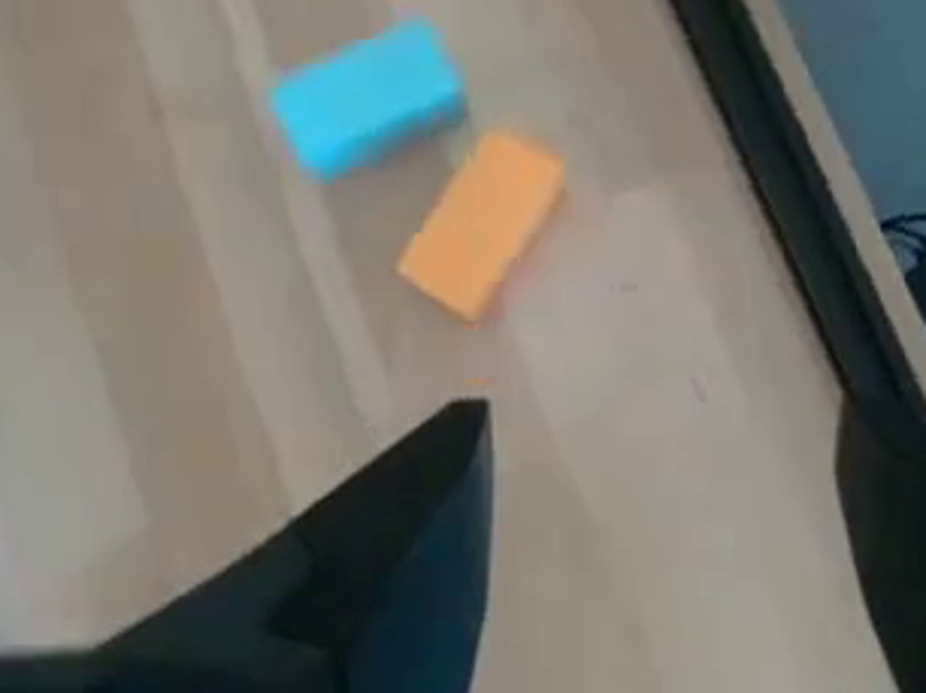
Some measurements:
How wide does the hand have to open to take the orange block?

3.3 cm

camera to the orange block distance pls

33.2 cm

